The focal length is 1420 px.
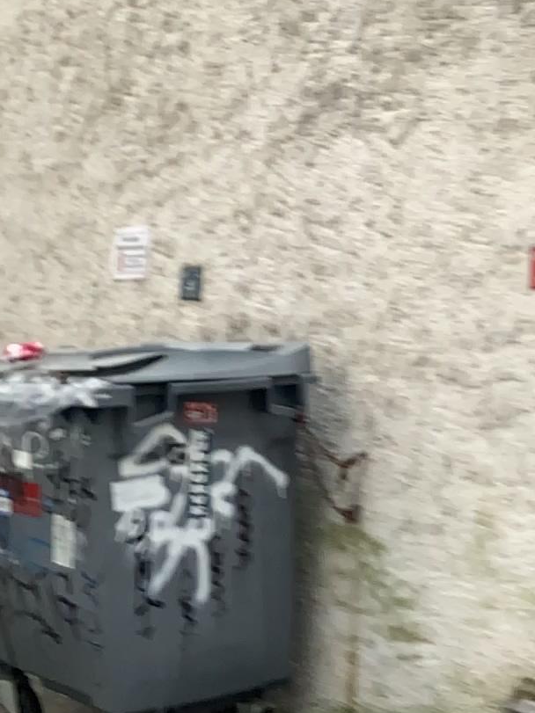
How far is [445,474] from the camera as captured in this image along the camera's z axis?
4243 mm

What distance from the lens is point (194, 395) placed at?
432 cm

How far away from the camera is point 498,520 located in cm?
404

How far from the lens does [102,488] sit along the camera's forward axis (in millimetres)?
4216

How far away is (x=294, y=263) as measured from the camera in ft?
16.1

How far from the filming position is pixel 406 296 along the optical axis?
4421 millimetres

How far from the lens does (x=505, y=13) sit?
13.5 ft

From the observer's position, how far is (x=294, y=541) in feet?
15.5
